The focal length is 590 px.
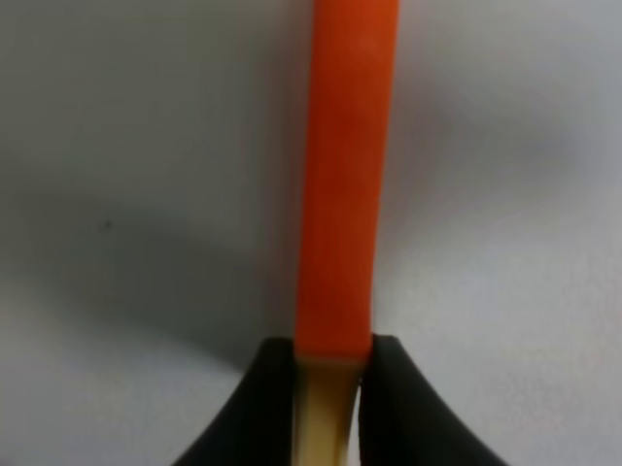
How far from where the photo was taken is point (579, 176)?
114 millimetres

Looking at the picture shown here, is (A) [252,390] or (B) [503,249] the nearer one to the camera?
(A) [252,390]

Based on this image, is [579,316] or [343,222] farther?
[579,316]

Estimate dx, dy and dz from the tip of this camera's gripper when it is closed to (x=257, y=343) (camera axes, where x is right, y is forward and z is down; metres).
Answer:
(-0.014, 0.005, -0.007)

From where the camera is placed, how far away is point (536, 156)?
11.2 cm

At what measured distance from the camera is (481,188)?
113 millimetres

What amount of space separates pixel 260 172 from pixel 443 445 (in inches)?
2.35

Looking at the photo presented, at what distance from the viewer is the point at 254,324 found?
0.407 feet

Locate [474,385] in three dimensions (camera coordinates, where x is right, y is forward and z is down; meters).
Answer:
(0.034, 0.125, 0.032)

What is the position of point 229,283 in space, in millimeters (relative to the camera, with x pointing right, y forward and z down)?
(-17, 121, 10)

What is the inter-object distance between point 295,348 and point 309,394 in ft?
0.038

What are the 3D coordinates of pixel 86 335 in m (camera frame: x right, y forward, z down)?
(-0.045, 0.119, 0.020)

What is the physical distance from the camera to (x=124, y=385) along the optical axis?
0.123 metres

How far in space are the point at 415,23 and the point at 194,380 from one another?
82 mm

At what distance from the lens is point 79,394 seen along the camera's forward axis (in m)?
0.122

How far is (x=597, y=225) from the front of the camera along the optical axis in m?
0.118

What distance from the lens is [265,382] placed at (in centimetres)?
9.7

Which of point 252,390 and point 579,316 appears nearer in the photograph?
point 252,390

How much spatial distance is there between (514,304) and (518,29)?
53 mm

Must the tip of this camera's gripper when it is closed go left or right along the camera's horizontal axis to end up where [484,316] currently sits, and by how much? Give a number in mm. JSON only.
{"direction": "right", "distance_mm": 32}

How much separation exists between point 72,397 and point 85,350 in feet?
0.035

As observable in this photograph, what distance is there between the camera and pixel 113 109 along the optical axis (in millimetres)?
108

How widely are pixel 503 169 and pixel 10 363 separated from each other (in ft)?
0.338

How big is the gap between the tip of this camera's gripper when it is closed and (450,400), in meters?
0.028
